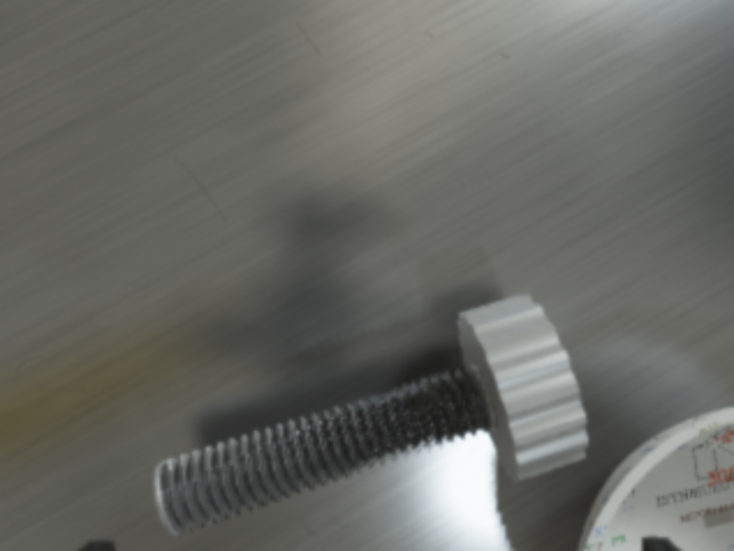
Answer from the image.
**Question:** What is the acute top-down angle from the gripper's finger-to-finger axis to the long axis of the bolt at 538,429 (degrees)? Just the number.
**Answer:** 15

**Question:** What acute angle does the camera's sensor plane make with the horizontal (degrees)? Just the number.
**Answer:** 6

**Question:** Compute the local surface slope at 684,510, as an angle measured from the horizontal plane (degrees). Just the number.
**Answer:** 0

